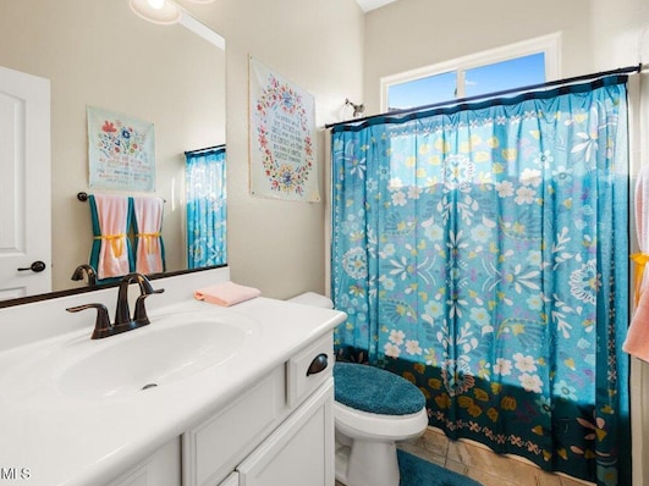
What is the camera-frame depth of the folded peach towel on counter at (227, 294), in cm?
114.1
